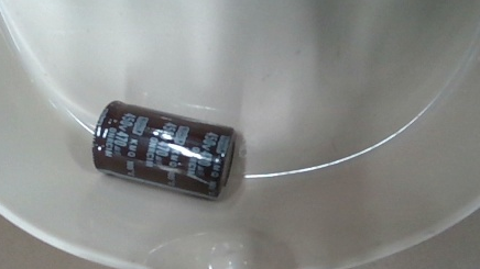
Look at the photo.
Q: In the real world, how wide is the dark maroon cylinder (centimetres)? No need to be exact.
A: 3 centimetres
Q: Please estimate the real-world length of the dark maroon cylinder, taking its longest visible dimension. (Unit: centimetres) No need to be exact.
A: 6 centimetres
